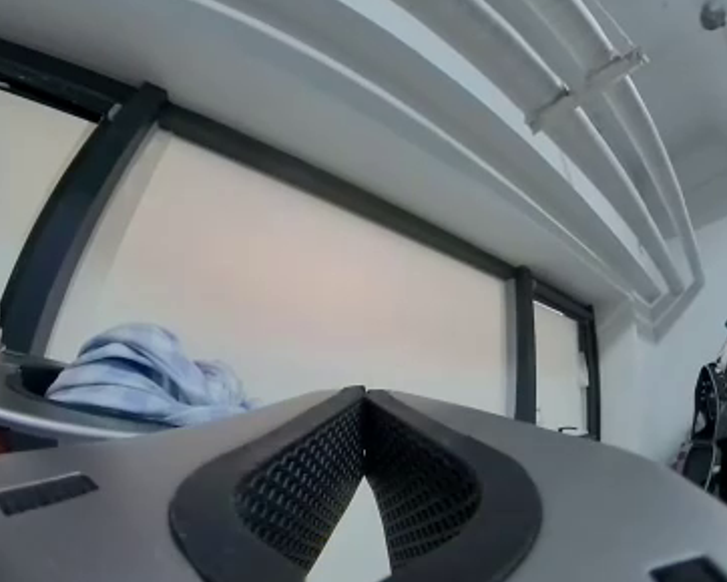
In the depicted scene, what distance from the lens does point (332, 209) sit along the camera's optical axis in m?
0.99

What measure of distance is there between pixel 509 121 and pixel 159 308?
1.20 metres

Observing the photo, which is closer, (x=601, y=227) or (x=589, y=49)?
(x=589, y=49)

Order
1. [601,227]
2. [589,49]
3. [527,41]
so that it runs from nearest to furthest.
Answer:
[589,49] < [527,41] < [601,227]

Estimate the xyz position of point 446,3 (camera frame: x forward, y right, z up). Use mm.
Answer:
(514, 205, 681)

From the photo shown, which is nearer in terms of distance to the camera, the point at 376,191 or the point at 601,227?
the point at 376,191

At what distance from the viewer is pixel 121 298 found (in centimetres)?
62.8

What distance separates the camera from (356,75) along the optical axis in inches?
28.39

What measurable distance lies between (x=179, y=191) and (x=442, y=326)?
101.8cm

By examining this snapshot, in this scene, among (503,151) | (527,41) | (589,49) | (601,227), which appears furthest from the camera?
(601,227)

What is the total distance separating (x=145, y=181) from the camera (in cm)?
68.8

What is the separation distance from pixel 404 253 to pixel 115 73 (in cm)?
112.5

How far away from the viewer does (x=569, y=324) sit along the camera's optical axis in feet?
5.80

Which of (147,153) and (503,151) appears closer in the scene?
(147,153)

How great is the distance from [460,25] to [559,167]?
2.528 feet

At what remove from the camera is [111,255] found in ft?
2.05

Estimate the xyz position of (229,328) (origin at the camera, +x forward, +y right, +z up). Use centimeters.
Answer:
(76.6, -34.8, -10.4)

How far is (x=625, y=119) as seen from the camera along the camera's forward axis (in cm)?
71.5

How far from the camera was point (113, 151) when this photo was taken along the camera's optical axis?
0.56 metres

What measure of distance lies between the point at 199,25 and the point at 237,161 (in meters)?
0.40

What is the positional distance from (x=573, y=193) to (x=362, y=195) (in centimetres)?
95.8

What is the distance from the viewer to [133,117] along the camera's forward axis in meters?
0.59

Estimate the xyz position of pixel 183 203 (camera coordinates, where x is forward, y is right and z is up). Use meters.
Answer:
(0.738, -0.497, 0.226)
